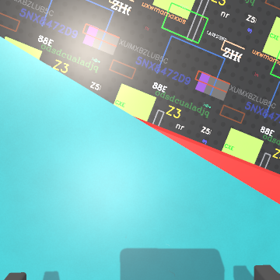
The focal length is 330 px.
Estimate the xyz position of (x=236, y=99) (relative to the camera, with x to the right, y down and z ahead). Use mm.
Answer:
(288, -123, 983)

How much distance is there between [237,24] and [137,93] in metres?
0.36

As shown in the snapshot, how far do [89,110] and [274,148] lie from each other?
3.041ft

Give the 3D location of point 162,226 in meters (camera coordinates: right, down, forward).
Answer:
(0.013, 0.053, 0.198)

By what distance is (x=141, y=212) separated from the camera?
19.7 cm

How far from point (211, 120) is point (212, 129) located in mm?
28

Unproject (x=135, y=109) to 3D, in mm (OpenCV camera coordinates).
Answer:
(-13, -91, 961)

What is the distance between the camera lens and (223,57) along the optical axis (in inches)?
38.21

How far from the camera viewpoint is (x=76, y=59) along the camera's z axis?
0.94m

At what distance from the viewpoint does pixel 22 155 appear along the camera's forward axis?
0.19m

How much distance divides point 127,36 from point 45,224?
2.722 feet

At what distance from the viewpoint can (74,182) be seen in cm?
19.2

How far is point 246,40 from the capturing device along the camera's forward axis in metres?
0.97

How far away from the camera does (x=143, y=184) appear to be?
0.641 feet

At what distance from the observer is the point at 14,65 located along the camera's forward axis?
18.5cm

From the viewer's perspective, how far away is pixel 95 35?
3.071 feet
